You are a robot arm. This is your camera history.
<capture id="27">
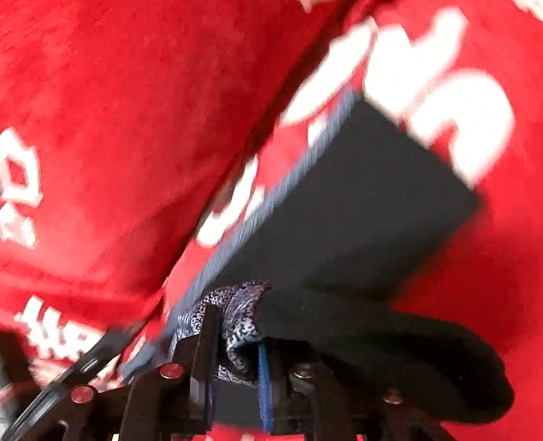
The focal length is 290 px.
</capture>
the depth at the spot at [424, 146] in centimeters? approximately 17.2 centimeters
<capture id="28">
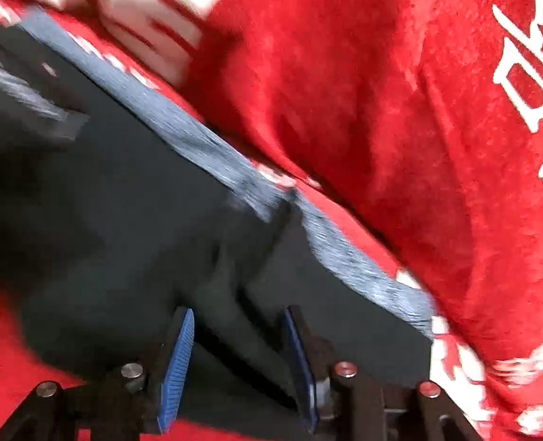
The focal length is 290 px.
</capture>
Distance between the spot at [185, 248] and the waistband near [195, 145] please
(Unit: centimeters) approximately 9.2 centimeters
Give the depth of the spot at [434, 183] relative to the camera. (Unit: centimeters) approximately 24.2 centimeters
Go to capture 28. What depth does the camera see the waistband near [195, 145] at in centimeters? approximately 21.9 centimeters
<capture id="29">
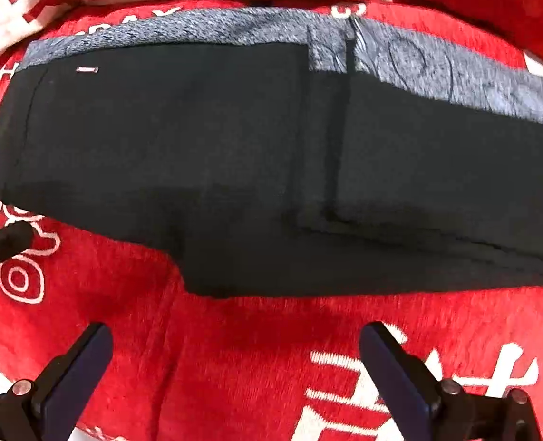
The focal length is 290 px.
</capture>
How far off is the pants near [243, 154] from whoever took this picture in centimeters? approximately 17.6 centimeters
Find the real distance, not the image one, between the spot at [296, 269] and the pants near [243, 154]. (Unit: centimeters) approximately 7.6 centimeters
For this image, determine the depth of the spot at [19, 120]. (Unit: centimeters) approximately 18.7 centimeters
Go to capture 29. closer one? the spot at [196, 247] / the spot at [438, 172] the spot at [438, 172]
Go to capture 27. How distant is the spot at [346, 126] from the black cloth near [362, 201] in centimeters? approximately 6.0 centimeters
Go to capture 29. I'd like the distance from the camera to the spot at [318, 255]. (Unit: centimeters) approximately 15.8 centimeters
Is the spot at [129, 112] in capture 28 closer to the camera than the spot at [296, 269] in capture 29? no
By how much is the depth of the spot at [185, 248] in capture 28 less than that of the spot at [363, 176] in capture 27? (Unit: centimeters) 3.6 centimeters
